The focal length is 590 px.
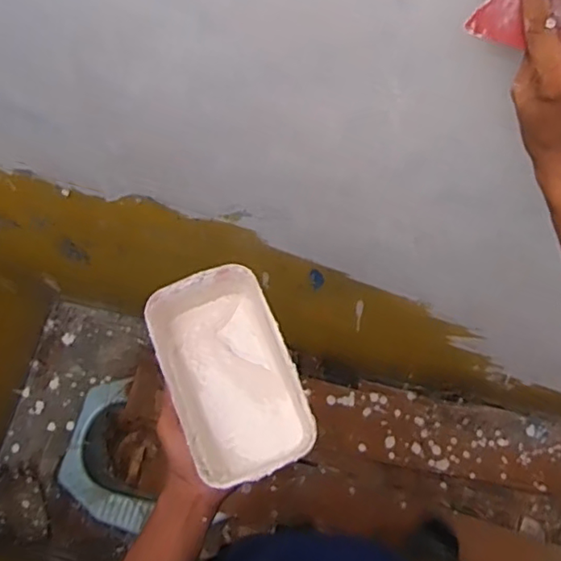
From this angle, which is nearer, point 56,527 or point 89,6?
point 89,6

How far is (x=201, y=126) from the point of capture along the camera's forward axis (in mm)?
671

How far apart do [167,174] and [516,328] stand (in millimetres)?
873

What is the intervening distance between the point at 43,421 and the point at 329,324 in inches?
32.25

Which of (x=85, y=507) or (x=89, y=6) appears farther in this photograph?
(x=85, y=507)

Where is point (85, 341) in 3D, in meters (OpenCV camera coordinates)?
(-0.524, 0.163, 1.567)

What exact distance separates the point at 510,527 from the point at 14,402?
129.7 centimetres

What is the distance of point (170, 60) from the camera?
59.5cm

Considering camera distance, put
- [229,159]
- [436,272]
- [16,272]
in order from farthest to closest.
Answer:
[16,272]
[436,272]
[229,159]

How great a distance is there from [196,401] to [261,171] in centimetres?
30.3

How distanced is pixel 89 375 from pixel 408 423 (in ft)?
2.77

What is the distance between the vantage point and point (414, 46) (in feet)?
1.64

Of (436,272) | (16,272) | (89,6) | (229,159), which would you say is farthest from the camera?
(16,272)

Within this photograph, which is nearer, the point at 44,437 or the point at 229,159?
the point at 229,159

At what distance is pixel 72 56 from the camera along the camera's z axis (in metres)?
0.64

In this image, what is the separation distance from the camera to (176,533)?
1.779 ft

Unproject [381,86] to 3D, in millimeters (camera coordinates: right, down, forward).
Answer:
(95, -183, 552)

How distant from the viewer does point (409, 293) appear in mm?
1008

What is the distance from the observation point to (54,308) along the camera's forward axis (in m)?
1.62

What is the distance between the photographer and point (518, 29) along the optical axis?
410mm

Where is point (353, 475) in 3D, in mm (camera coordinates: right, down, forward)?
(186, 497, 1488)

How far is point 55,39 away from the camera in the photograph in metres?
0.62

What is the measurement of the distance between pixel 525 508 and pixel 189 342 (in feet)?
4.09
